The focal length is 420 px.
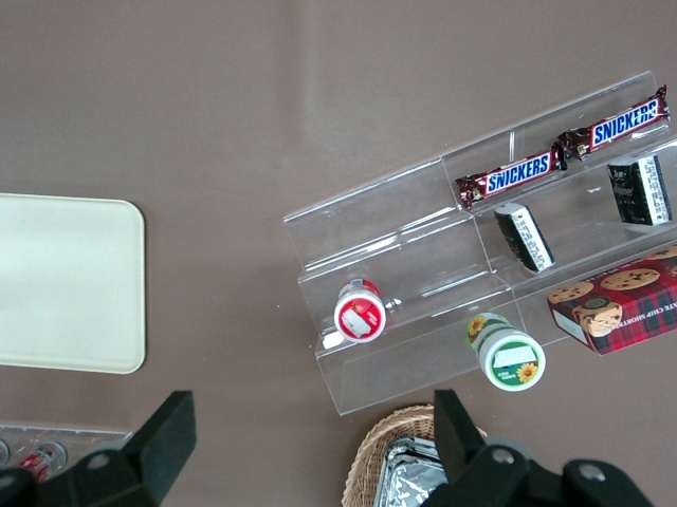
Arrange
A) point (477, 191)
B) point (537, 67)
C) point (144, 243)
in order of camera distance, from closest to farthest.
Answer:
point (477, 191), point (537, 67), point (144, 243)

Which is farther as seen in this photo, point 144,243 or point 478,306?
point 144,243

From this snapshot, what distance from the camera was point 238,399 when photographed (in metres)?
0.622

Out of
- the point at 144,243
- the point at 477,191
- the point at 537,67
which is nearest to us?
the point at 477,191

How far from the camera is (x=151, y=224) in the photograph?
59.2 cm

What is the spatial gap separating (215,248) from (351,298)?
277 millimetres

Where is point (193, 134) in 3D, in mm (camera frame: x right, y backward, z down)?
(-206, -571, -157)

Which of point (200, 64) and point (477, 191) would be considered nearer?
point (477, 191)

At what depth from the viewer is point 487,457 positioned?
9.9 centimetres

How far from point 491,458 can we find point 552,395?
0.585 m

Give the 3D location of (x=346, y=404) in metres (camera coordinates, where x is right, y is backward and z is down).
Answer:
(0.002, -0.499, 0.183)

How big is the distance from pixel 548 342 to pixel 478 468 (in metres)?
0.450

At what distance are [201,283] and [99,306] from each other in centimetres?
15.5

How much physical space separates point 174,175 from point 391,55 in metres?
0.334

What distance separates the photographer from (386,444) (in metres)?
0.606

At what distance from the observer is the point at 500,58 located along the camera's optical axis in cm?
54.1

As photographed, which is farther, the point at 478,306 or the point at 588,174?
the point at 588,174

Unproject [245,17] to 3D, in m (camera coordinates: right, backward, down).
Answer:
(-0.127, -0.543, -0.300)

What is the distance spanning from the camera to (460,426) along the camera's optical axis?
0.115m

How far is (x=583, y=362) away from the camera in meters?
0.586

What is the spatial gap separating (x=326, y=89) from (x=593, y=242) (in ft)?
1.330

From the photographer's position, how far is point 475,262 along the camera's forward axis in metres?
0.578

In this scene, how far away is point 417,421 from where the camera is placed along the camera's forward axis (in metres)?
0.603
